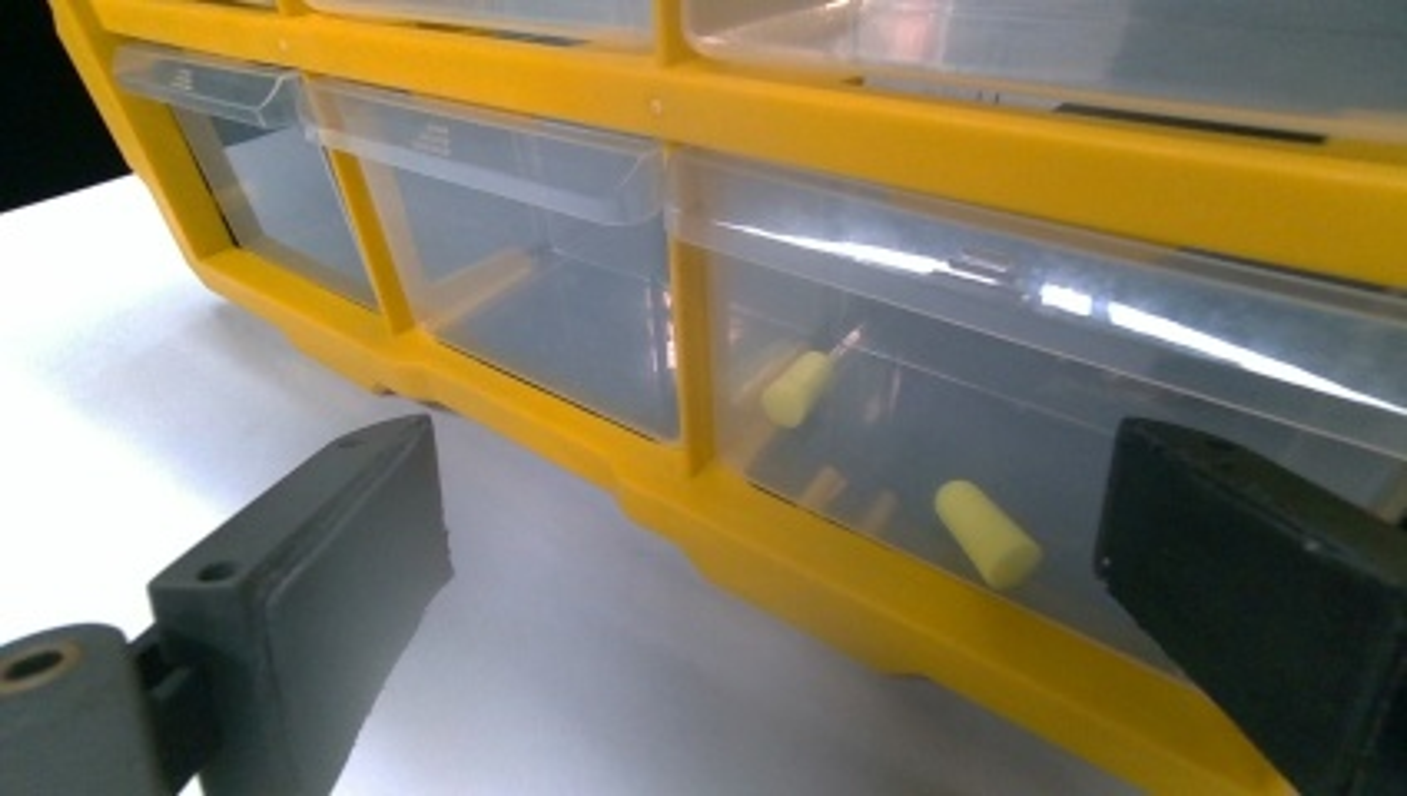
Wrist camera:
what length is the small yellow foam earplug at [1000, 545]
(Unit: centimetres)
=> 2.3 centimetres
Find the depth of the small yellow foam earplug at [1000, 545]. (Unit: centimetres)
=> 13.8 centimetres
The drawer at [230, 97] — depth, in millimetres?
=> 201 millimetres
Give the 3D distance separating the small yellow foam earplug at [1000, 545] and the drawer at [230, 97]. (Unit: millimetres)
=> 230 millimetres
